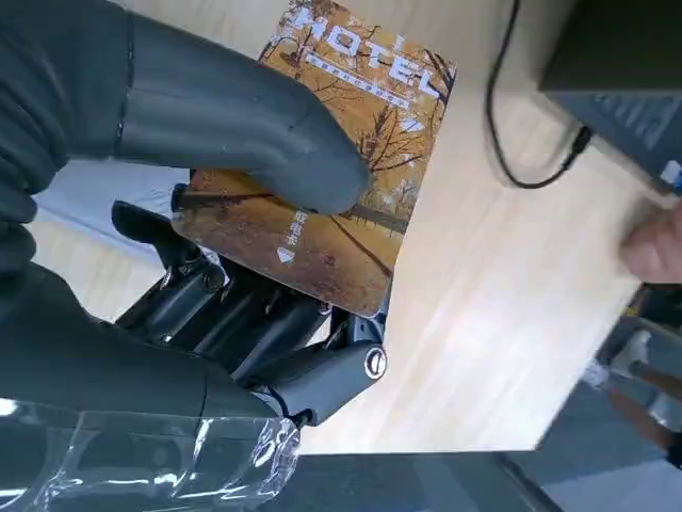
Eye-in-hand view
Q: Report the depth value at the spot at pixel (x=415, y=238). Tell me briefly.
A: Measured from the camera, the spot at pixel (x=415, y=238) is 29.4 centimetres away.
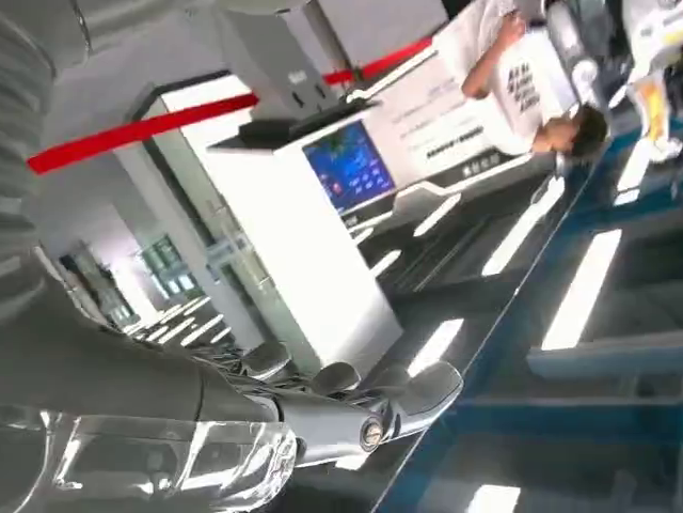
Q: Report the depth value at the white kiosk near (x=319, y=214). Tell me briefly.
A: Measured from the camera, the white kiosk near (x=319, y=214) is 355.7 centimetres away.
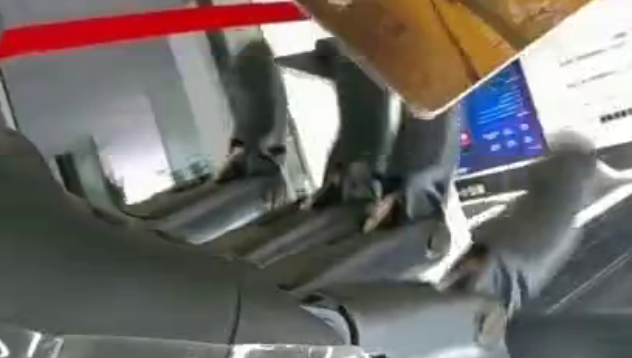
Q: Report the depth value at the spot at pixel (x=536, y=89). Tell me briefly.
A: Measured from the camera, the spot at pixel (x=536, y=89) is 662.8 centimetres away.
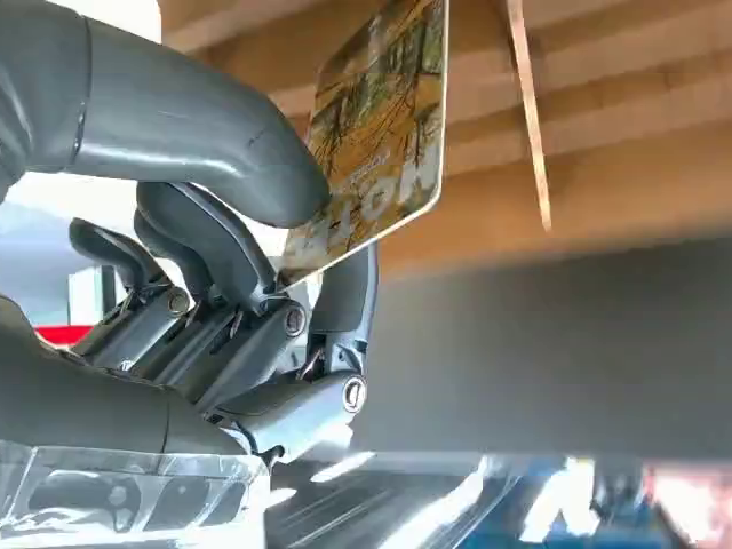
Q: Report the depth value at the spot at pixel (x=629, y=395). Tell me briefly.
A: Measured from the camera, the spot at pixel (x=629, y=395) is 24.0 centimetres away.
